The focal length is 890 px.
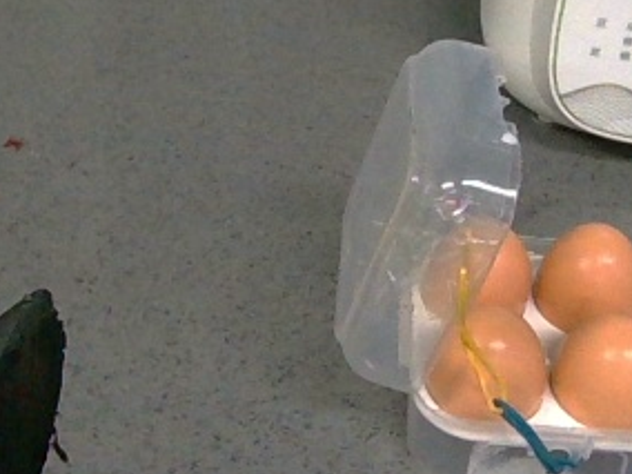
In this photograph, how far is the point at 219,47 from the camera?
0.60 meters

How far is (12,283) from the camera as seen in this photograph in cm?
40.1

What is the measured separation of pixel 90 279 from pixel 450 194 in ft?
0.65

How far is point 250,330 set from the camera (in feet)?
1.26

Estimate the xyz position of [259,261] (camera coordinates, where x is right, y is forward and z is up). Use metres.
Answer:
(-0.026, 0.418, -0.011)

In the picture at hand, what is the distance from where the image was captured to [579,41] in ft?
1.46

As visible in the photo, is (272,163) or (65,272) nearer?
(65,272)

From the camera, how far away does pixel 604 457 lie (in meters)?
0.31

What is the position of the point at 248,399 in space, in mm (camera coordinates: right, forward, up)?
(-26, 353, -62)

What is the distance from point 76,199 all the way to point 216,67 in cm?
16.3

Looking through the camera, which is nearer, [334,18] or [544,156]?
[544,156]

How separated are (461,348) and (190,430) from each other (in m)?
0.11

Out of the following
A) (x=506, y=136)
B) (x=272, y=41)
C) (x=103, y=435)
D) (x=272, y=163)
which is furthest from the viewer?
(x=272, y=41)

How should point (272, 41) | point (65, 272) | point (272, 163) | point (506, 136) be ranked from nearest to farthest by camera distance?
point (506, 136)
point (65, 272)
point (272, 163)
point (272, 41)

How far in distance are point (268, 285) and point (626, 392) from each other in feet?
0.55

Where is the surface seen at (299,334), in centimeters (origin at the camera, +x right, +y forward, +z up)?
(-0.7, 38.1, -4.0)

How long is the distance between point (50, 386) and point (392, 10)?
606 mm

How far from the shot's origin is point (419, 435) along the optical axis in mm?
321

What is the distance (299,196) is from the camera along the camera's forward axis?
1.515 ft

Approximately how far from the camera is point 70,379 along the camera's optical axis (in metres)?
0.36

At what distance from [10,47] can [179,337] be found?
0.31 metres

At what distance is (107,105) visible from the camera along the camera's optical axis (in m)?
0.53
